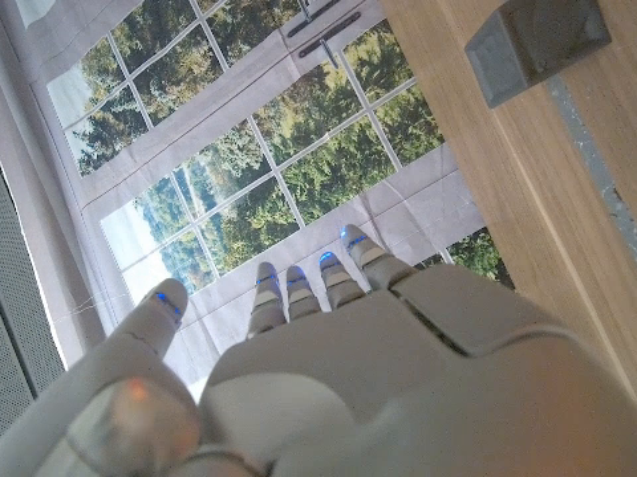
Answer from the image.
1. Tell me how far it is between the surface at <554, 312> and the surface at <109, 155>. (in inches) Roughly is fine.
About 34 in
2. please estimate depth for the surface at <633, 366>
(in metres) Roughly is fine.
About 0.33 m
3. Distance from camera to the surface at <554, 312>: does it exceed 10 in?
Yes
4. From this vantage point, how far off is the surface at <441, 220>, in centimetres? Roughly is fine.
About 54 cm
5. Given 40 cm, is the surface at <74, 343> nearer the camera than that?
No
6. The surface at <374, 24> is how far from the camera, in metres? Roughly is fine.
About 0.56 m
